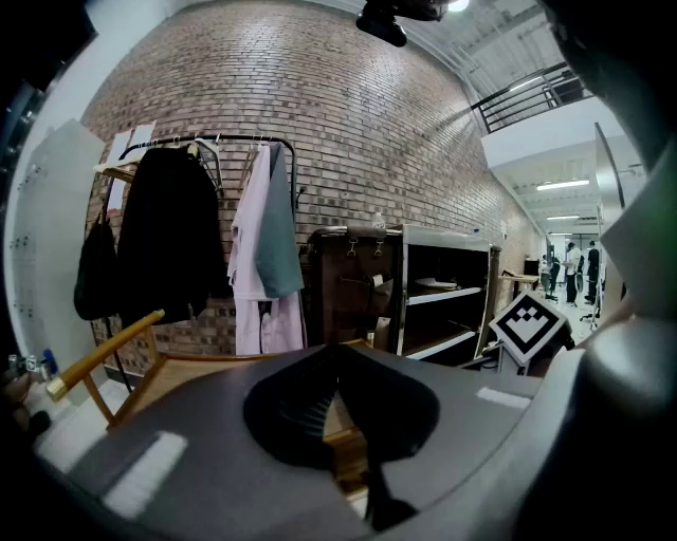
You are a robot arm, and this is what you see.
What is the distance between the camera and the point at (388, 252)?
approximately 60.7 centimetres
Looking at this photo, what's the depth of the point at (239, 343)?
approximately 51.7 centimetres
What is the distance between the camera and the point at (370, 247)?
approximately 56.6 centimetres
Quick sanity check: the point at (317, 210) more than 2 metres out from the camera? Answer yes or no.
no
